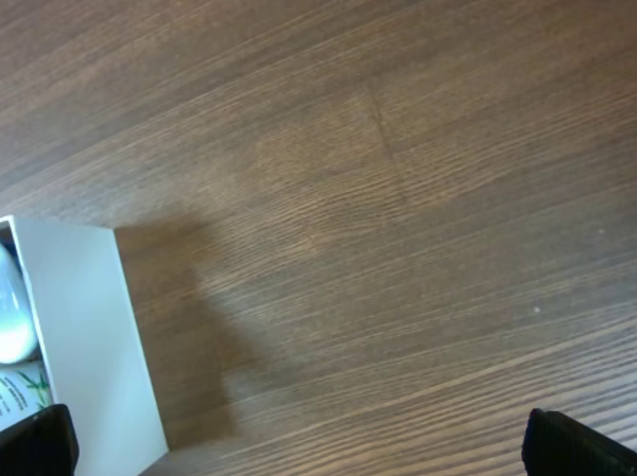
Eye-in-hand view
lateral offset of the box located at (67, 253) from the gripper fingers? (Unit: mm) A rough figure will do. Leave out the unit. Count right as positive. -> -167
Let me know the depth of the box. (Unit: mm) A rough figure will do. Leave out the unit. -> 316
